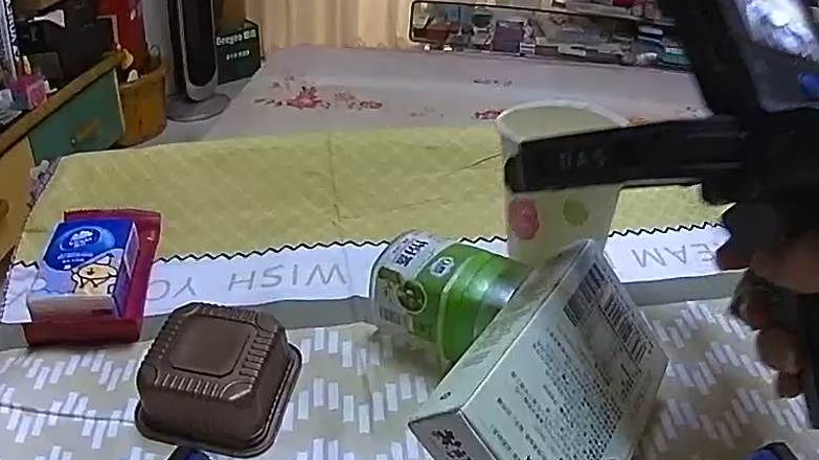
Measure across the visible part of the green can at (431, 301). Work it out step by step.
Physical size ≈ 5.1 cm
Edge pixels: (411, 336), (466, 244)
Size in the image = √((466 − 411)² + (336 − 244)²) = 107 px
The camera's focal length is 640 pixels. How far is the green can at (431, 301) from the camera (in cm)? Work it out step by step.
Distance from the camera = focal length × physical size / size in the image = 640 × 5.1 / 107 = 30.5 cm
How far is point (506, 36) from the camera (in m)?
2.446
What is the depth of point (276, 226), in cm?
38.9
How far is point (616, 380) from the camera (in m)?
0.259
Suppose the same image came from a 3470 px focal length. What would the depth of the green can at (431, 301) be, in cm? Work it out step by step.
Distance from the camera = focal length × physical size / size in the image = 3470 × 5.1 / 107 = 165.4 cm
